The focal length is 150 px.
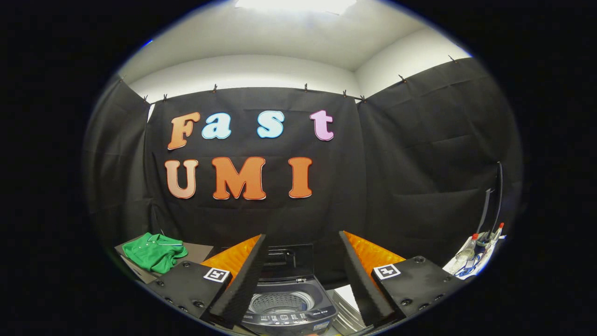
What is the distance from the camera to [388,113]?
3.906ft

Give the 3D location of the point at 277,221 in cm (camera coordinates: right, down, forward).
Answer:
(-18.7, 39.3, 105.2)

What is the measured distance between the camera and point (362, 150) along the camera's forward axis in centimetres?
136.2

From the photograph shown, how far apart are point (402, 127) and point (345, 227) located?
3.665 ft

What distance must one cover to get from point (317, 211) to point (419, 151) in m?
0.99

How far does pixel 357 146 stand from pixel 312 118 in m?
0.50

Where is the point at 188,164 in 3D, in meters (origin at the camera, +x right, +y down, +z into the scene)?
(-0.900, -0.083, 0.953)

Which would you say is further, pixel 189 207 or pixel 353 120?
pixel 353 120

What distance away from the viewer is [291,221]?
107.5 centimetres

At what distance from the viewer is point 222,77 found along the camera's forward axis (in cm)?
120.9

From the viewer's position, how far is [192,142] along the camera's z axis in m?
0.98

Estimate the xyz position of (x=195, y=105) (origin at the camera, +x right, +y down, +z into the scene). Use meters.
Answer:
(-1.005, -0.732, 1.021)

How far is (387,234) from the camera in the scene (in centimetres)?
110.5

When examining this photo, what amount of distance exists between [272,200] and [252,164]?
330 millimetres

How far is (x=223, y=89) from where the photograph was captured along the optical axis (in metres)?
1.11

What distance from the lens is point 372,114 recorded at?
1335 mm

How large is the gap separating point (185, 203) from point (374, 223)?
5.361ft

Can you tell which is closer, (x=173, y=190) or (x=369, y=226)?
(x=173, y=190)

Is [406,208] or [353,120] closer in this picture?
[406,208]

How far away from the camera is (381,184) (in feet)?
4.04

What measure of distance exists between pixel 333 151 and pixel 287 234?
845mm
